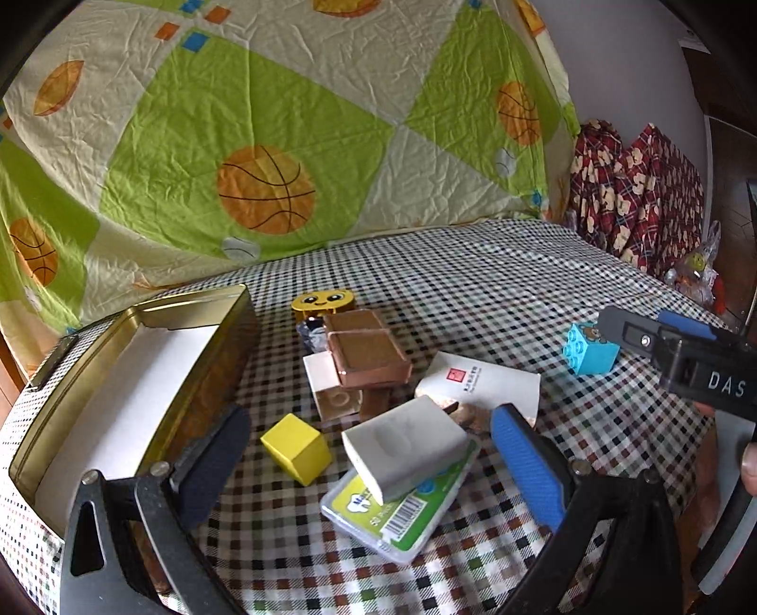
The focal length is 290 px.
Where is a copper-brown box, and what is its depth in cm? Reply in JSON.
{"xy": [369, 359], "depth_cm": 17.0}
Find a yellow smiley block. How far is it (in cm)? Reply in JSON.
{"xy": [335, 300], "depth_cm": 27.2}
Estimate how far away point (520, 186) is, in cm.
53.2
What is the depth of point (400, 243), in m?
0.49
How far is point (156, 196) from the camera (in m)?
0.33
